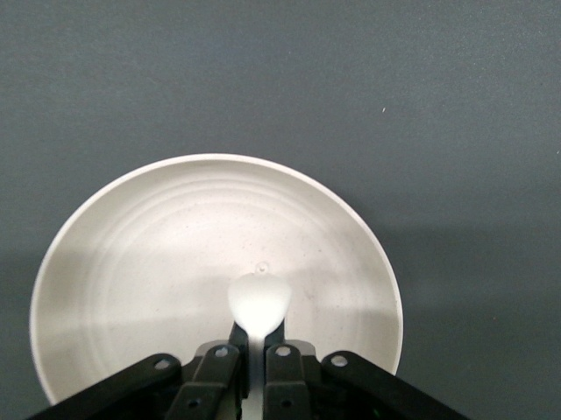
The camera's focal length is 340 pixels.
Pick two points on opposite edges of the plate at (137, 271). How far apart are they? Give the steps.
Physical size ~ 18.3 cm
Edges: (34, 286), (385, 256)
Apparent size = sqrt((385 - 34)**2 + (286 - 256)**2) = 352 px
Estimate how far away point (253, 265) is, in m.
0.198
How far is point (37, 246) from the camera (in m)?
0.200
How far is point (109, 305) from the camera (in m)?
0.198
